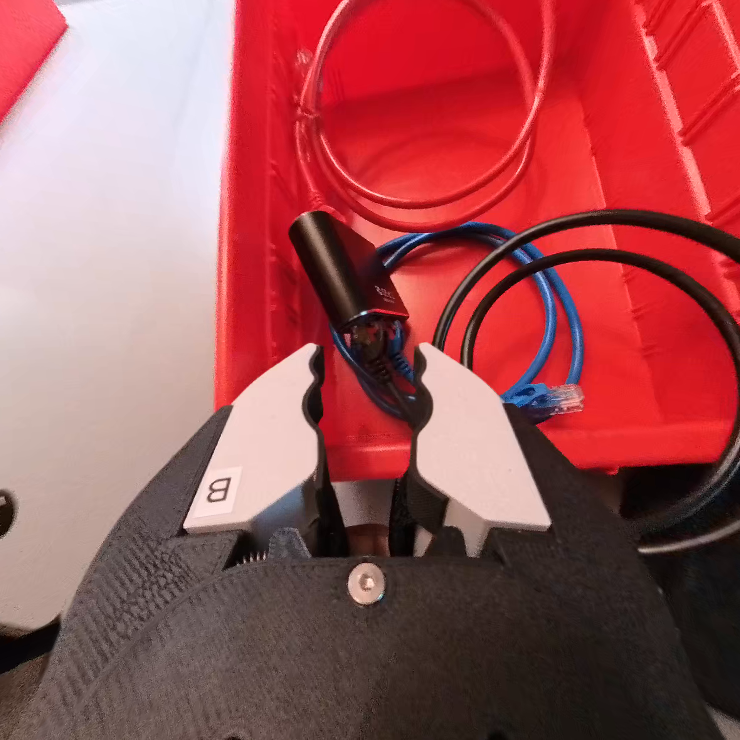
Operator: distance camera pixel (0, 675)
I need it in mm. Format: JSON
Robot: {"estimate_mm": 426}
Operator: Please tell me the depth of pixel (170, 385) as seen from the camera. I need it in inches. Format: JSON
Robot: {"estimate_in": 8.8}
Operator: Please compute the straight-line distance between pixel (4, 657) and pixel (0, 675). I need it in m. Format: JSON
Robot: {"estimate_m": 0.190}
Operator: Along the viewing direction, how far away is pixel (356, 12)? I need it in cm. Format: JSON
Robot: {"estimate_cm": 17.2}
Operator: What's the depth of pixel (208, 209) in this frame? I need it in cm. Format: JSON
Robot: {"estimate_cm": 25.2}
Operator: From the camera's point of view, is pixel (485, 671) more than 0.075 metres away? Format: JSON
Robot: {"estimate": false}
